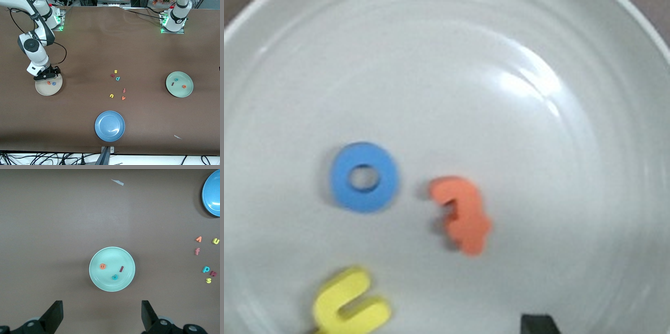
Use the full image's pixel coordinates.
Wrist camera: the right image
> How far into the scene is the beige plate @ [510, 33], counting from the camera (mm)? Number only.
234
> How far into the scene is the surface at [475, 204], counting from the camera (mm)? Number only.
244
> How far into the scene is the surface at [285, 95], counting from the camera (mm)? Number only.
219
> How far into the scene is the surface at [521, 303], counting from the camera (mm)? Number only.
260
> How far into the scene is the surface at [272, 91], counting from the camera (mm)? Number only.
217
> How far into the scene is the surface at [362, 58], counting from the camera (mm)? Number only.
225
